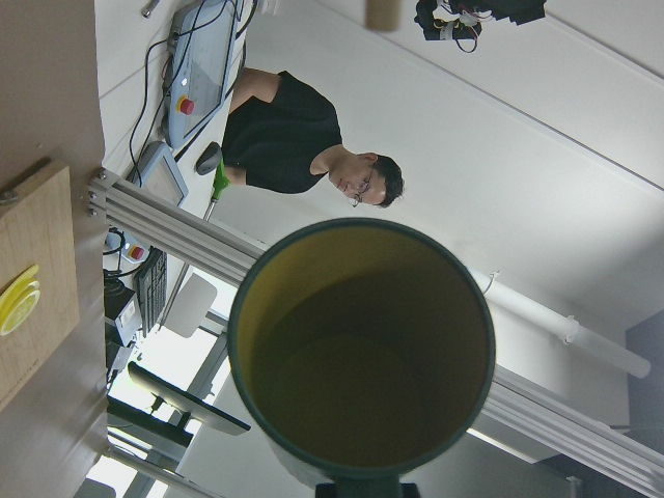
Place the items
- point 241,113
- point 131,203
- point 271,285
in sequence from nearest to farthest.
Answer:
point 271,285, point 131,203, point 241,113

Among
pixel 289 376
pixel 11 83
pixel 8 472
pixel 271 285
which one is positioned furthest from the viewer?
pixel 8 472

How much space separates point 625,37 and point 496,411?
2.041m

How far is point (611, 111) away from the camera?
2.216 meters

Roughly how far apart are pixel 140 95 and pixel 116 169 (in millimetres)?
140

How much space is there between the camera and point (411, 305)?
19.3 cm

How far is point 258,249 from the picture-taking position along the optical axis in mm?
588

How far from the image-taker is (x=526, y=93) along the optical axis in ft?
7.460

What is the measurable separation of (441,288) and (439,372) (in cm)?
3.8

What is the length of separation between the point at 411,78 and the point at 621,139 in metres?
1.044

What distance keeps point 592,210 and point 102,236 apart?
2.583 meters

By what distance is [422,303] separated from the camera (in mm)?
188

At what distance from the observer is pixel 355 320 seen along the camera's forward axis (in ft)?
0.712

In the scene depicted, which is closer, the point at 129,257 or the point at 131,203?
the point at 131,203

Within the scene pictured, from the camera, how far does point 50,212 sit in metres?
0.494

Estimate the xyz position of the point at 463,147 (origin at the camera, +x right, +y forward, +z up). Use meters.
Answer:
(0.690, 2.551, 0.550)

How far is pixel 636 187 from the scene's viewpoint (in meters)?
2.433

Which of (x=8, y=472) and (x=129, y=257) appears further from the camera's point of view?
(x=129, y=257)

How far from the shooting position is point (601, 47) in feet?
6.724

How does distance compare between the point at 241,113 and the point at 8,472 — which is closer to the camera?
the point at 8,472

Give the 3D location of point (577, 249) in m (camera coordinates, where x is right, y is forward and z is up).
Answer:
(1.414, 2.788, 0.013)

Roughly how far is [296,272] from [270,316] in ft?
0.075

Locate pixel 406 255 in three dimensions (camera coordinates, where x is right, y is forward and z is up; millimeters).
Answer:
(27, 177, -1)
